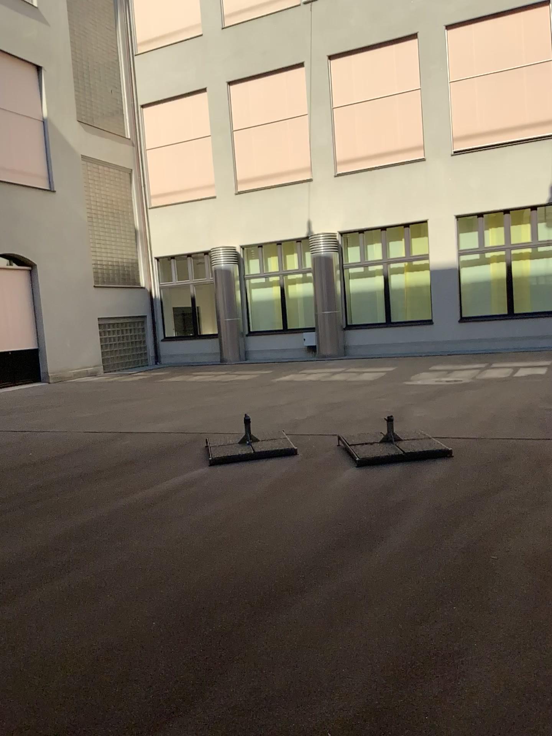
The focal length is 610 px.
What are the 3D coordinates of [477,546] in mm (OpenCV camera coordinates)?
(1153, 1039, 3541)

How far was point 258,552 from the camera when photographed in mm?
3750

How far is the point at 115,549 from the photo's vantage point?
397cm

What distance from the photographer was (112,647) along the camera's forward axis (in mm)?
2818

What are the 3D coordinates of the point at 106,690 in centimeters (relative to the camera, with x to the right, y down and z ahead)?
(-70, 132, 251)

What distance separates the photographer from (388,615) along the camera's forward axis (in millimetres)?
2879

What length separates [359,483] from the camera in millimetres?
4836

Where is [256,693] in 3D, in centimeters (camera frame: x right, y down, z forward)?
(-8, 128, 240)

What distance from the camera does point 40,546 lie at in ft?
13.5

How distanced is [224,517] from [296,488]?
0.72 metres

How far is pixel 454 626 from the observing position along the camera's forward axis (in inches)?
107

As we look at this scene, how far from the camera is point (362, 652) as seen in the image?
260 cm

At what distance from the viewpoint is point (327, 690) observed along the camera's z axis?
7.79 feet

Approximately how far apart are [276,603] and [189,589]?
52cm

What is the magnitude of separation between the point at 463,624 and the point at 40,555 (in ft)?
8.76
